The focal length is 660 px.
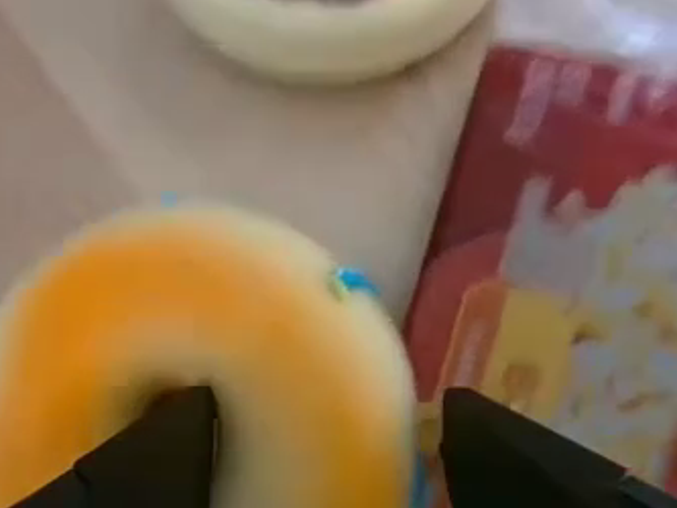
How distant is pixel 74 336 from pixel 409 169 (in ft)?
0.263

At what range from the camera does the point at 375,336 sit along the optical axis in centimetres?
10.3

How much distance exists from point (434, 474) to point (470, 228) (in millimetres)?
47

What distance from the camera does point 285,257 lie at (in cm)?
10.6

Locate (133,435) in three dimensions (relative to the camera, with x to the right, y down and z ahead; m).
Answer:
(-0.026, 0.023, 0.080)

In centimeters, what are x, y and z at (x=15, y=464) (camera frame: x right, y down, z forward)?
(-5.2, 3.4, 9.9)

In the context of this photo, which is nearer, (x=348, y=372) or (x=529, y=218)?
(x=348, y=372)

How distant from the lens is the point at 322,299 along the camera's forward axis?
10.3 cm

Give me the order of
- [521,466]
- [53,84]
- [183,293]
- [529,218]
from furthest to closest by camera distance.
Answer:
1. [53,84]
2. [529,218]
3. [183,293]
4. [521,466]

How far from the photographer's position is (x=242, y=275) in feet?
0.342

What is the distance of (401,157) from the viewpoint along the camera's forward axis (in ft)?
0.489

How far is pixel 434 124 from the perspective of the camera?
0.151 meters

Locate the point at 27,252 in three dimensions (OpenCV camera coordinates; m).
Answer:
(-0.070, 0.000, 0.142)

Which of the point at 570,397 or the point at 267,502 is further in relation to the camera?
the point at 570,397

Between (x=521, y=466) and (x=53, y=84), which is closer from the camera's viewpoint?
(x=521, y=466)

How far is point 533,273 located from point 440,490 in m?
0.045

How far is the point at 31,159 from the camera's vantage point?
149 millimetres

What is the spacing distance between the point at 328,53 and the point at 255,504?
9.0 centimetres

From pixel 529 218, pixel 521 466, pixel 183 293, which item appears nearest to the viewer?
pixel 521 466

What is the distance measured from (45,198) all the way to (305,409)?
0.283ft

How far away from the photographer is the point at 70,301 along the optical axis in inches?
4.18

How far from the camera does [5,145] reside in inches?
5.89
